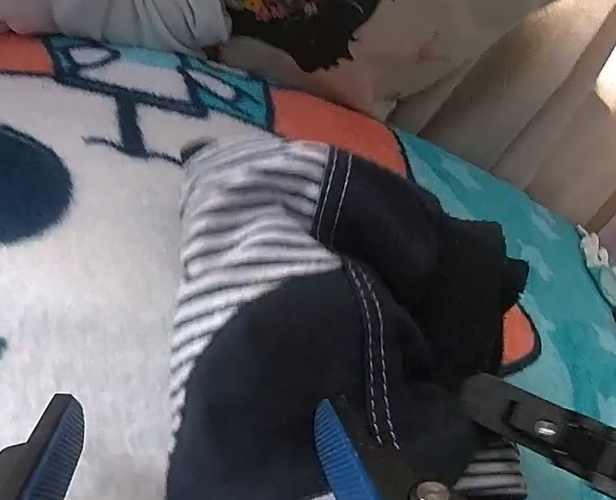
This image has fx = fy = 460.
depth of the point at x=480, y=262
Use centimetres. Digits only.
16.8
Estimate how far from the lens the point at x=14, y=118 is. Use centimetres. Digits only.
19.5
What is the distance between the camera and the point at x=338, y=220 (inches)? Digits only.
6.2
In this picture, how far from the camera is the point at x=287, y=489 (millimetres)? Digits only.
107
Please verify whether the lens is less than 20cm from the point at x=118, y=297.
yep
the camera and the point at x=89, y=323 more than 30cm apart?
nope
